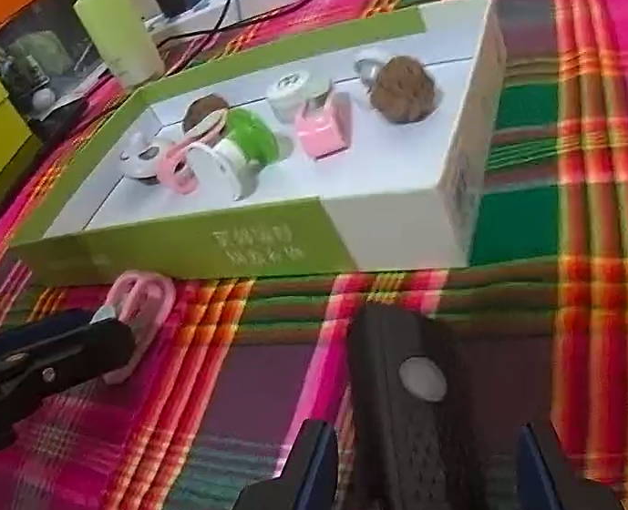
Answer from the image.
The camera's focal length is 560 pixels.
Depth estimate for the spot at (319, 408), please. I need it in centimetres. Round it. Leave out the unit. 16
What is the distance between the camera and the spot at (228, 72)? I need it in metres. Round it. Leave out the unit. 0.32
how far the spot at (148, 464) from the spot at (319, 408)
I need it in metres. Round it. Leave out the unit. 0.07
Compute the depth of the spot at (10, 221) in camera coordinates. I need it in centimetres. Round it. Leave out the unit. 42
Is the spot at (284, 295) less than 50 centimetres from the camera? yes
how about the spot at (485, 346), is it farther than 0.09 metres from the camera yes
